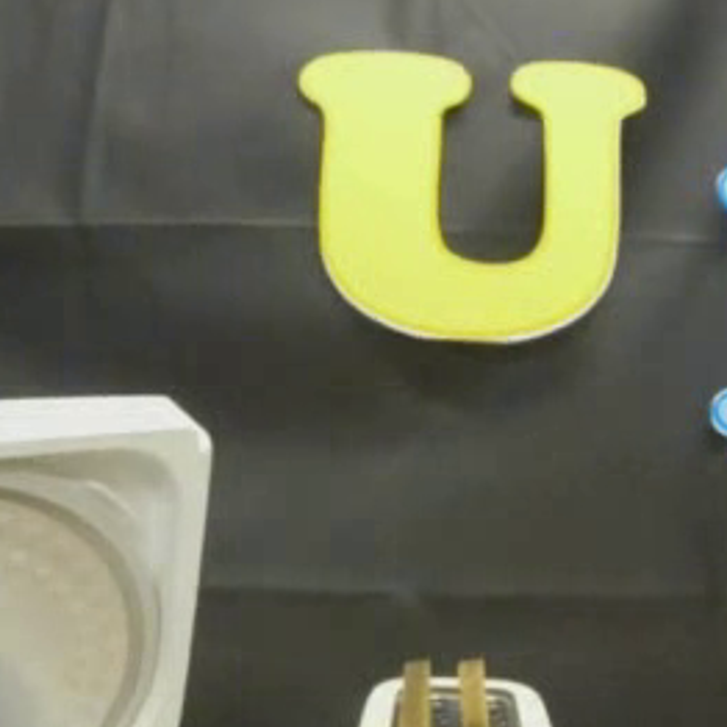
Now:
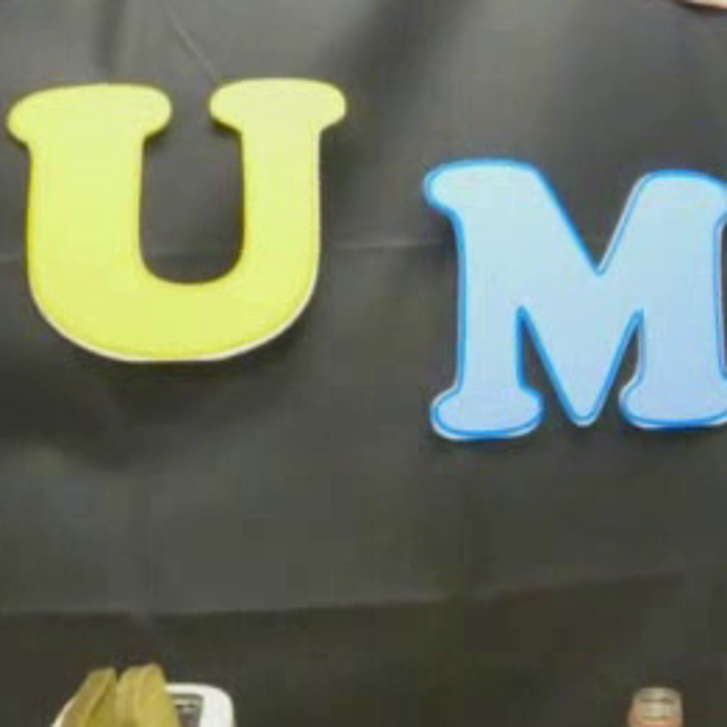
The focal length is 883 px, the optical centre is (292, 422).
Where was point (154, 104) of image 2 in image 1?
[452, 76]
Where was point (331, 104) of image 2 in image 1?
[631, 92]
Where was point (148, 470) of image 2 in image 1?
[433, 452]
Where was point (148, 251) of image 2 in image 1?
[446, 226]
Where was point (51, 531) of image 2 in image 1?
[324, 510]
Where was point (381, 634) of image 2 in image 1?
[645, 632]
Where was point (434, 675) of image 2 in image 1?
[688, 676]
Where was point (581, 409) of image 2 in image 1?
out of view
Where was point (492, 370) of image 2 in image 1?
out of view
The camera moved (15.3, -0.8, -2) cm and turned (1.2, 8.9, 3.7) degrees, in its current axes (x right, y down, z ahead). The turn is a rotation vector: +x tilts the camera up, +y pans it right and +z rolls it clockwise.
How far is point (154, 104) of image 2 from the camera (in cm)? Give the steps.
In image 1: (452, 76)
Lens distortion: too large to triangulate
Estimated depth ≈ 86.8 cm
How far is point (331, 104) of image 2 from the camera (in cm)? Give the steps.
In image 1: (631, 92)
Lens distortion: too large to triangulate
Estimated depth ≈ 87.5 cm
